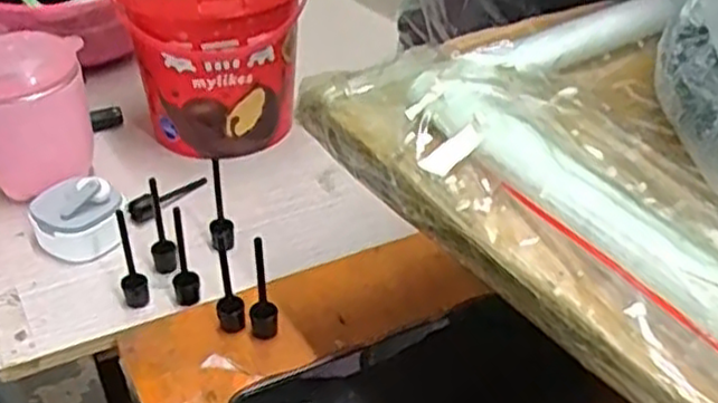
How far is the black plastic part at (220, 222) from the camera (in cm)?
47.7
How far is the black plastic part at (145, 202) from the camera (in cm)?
53.0
